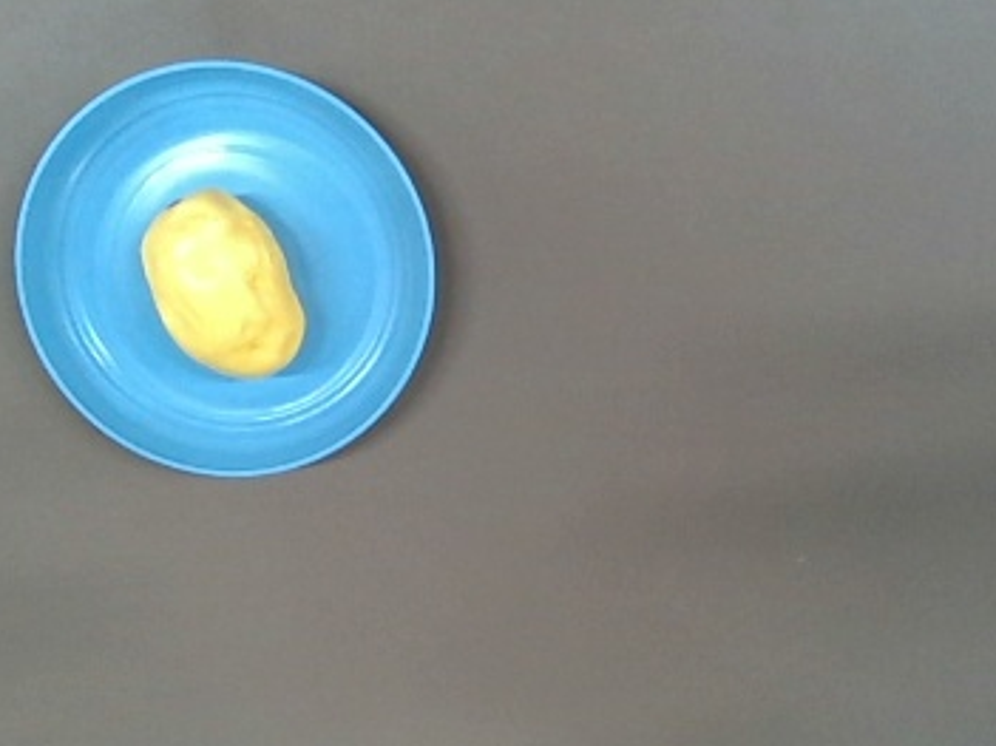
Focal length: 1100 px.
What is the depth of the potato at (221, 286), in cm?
50.9
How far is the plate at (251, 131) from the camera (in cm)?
52.8
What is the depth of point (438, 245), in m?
0.55
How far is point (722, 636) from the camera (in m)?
0.60
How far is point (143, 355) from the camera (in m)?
0.55
